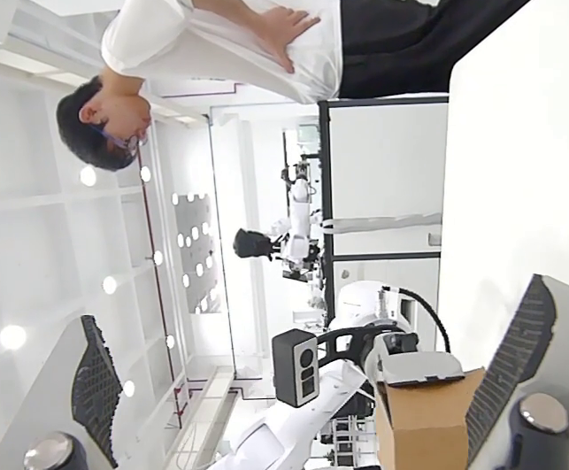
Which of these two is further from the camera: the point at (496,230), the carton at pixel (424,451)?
the point at (496,230)
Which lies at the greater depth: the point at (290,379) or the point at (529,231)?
the point at (529,231)
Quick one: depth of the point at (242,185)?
299.8 inches
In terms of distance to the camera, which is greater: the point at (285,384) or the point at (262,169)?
the point at (262,169)
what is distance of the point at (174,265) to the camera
309.2 inches
